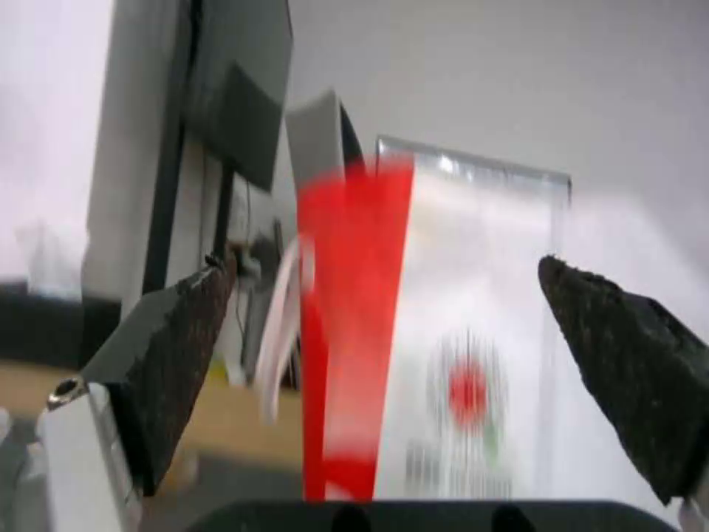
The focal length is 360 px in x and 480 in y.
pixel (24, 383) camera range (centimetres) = 53.9
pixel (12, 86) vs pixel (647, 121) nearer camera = pixel (12, 86)
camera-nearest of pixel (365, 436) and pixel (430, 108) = pixel (365, 436)
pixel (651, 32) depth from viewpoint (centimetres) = 230.5
